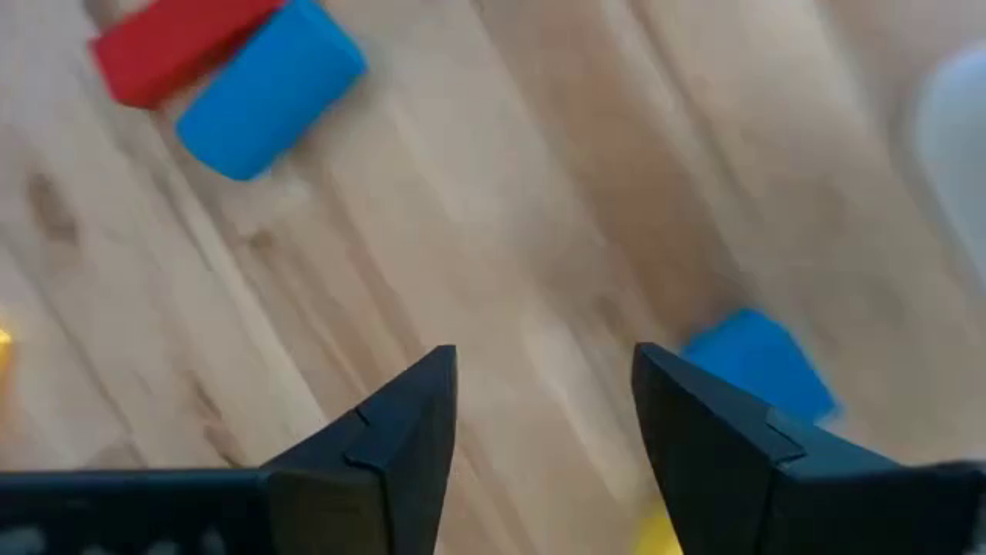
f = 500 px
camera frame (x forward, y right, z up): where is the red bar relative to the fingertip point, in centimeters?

[6.9, -12.6, 10.7]

